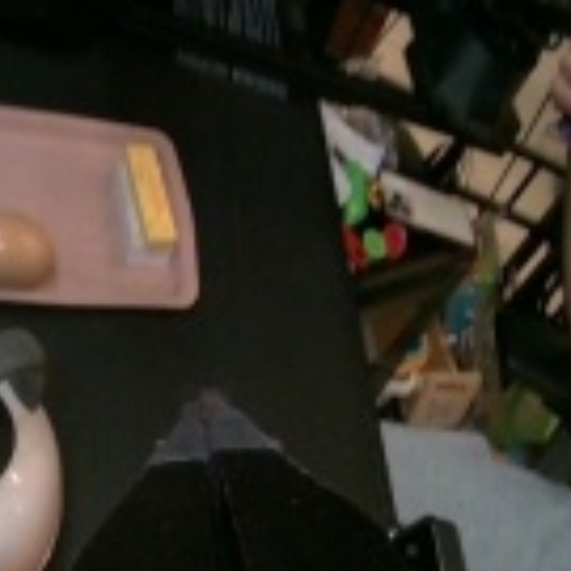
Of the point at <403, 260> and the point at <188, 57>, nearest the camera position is the point at <188, 57>.
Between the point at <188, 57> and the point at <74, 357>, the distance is 31.5 cm.
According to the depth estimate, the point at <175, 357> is 49.9 cm from the camera.
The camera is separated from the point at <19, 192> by 50.8 cm.
